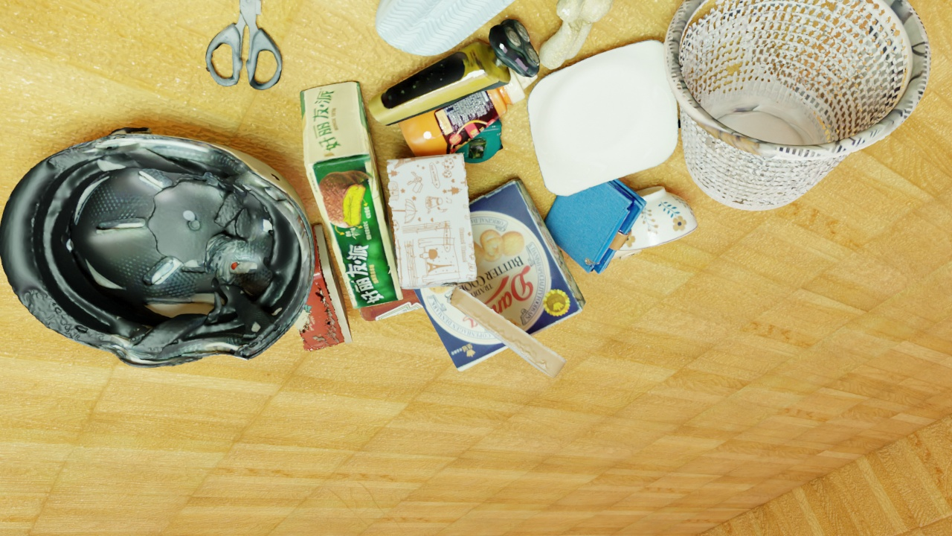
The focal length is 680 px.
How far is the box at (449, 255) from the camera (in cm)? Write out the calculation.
Edges: (435, 155), (550, 377)
Actual span ≈ 26.7 cm
Span in pixels = √((550 − 435)² + (377 − 155)²) = 250 px
Depth = focal length × actual span ÷ span in pixels = 680 × 26.7 ÷ 250 = 72.6 cm
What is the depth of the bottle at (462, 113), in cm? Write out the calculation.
Edges: (405, 140), (535, 78)
Actual span ≈ 14.8 cm
Span in pixels = √((535 − 405)² + (140 − 78)²) = 144 px
Depth = focal length × actual span ÷ span in pixels = 680 × 14.8 ÷ 144 = 69.9 cm
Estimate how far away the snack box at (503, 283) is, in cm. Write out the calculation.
Edges: (469, 204), (560, 369)
Actual span ≈ 23.4 cm
Span in pixels = √((560 − 469)² + (369 − 204)²) = 188 px
Depth = focal length × actual span ÷ span in pixels = 680 × 23.4 ÷ 188 = 84.6 cm
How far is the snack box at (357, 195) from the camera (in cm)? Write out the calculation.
Edges: (324, 85), (371, 306)
Actual span ≈ 24.5 cm
Span in pixels = √((371 − 324)² + (306 − 85)²) = 226 px
Depth = focal length × actual span ÷ span in pixels = 680 × 24.5 ÷ 226 = 73.7 cm
